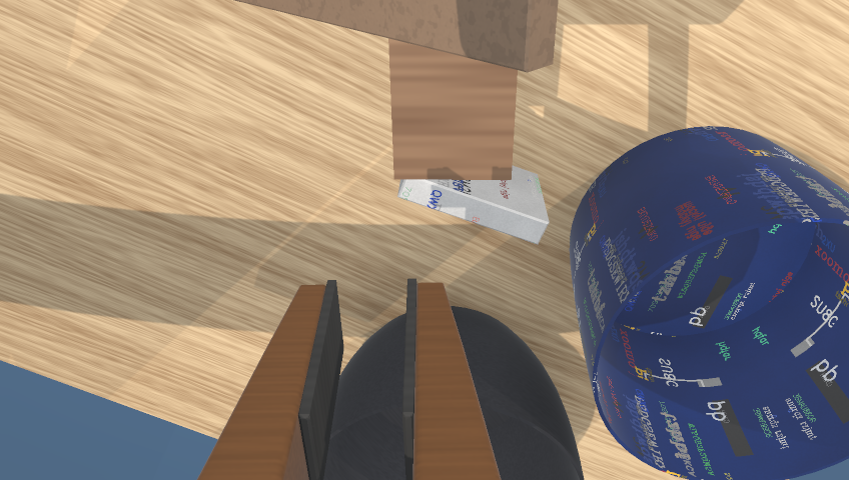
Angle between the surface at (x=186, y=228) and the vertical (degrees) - 90 degrees
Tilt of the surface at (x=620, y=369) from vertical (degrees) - 3 degrees
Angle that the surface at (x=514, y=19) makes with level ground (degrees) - 43 degrees
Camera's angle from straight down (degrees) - 30 degrees
